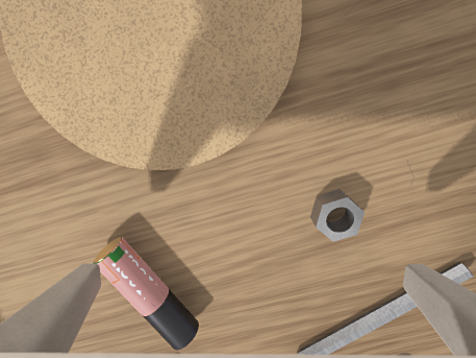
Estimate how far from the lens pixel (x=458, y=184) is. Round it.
13 cm
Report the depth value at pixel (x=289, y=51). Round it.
11 cm
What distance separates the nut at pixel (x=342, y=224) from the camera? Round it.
13 cm
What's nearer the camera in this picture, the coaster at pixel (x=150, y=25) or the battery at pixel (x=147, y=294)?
The coaster
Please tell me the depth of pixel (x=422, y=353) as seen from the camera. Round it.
16 cm
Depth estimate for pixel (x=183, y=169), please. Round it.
13 cm
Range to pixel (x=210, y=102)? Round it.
11 cm
